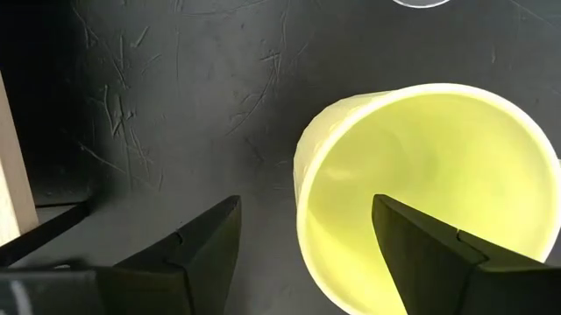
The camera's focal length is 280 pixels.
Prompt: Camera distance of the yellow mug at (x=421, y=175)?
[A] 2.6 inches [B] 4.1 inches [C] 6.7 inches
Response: C

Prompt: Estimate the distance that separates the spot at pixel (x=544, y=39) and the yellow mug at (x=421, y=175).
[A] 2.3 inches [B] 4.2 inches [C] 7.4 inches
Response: B

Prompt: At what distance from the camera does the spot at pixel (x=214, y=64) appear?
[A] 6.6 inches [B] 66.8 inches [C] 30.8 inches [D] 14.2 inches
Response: A

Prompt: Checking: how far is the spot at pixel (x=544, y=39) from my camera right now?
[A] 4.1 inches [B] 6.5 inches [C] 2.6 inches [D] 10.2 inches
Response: B

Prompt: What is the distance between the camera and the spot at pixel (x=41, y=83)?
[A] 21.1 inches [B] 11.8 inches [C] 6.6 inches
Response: C

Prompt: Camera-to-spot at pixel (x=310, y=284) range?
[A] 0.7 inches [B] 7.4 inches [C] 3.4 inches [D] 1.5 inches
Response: B

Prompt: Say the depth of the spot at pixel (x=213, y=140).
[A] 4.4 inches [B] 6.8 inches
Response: B

